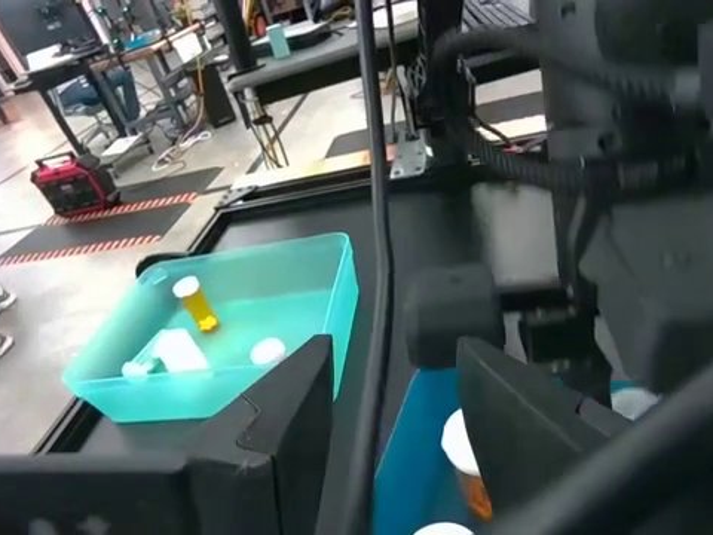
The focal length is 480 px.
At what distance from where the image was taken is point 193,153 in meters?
3.916

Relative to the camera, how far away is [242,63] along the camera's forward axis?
3.083 ft

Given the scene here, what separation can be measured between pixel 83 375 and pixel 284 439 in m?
0.471

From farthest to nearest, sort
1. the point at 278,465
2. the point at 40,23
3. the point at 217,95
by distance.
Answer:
the point at 217,95
the point at 40,23
the point at 278,465

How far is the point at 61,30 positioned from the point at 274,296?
3.990m

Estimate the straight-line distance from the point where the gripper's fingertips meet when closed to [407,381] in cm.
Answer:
31.2

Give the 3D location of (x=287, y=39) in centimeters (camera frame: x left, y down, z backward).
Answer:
(14.5, -47.7, -100.5)

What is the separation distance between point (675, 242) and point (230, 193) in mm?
741

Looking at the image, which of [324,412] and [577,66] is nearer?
[324,412]

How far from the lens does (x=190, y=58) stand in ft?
13.450

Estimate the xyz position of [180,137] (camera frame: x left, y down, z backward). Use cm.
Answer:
(158.4, -116.8, -431.0)

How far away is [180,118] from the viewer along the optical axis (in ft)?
14.115

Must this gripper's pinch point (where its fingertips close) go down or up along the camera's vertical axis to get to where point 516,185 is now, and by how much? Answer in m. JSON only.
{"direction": "up", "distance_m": 0.126}

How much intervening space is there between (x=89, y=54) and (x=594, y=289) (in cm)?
427.1

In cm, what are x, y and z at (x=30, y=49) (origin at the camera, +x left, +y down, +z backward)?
(233.3, -155.6, -339.8)

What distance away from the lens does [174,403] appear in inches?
16.70

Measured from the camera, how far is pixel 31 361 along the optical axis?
2.166 m

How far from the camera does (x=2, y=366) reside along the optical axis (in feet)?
7.226

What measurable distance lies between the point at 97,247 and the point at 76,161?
771mm

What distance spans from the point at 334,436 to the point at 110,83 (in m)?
4.271

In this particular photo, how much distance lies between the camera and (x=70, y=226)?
3.364m

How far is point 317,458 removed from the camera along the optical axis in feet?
0.274

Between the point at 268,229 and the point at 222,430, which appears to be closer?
the point at 222,430

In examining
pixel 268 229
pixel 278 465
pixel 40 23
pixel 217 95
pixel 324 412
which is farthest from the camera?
pixel 217 95

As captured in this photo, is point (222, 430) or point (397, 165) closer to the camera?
point (222, 430)

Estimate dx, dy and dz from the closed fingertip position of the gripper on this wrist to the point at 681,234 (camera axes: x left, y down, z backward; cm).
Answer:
(-9.2, -3.0, -4.0)

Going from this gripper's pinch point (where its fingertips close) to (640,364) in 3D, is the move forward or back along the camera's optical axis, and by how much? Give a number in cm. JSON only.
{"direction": "forward", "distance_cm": 3.6}
